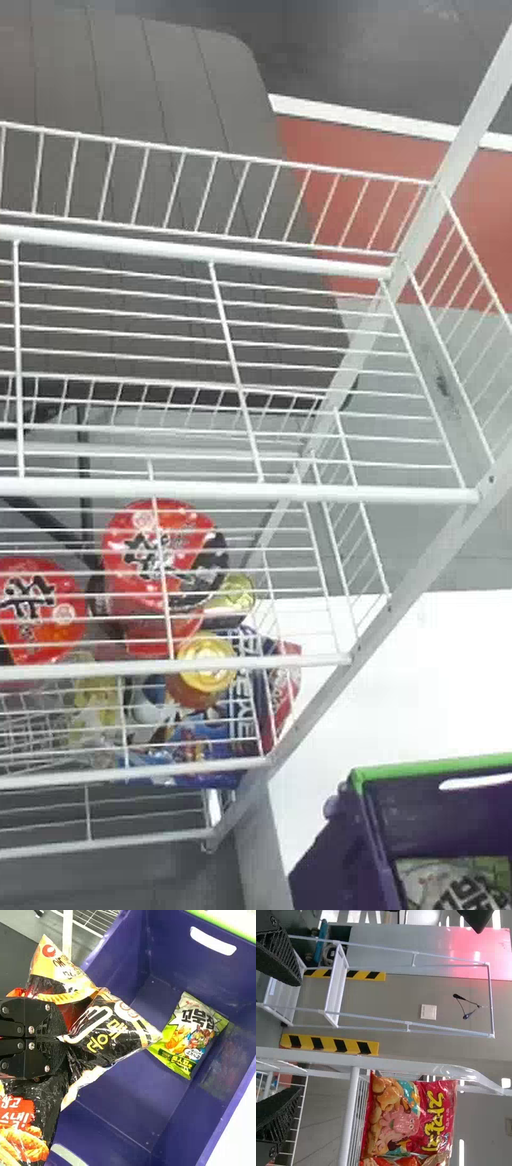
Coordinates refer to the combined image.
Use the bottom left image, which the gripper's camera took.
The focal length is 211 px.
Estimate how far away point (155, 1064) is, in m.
0.37
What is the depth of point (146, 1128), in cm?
34.7
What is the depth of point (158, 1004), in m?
0.38
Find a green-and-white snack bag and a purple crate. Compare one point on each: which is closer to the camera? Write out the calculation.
Green-and-white snack bag: at (192, 1034), depth ≈ 34.7 cm
Purple crate: at (176, 955), depth ≈ 31.5 cm
Compare the depths: 31.5 < 34.7
Answer: purple crate
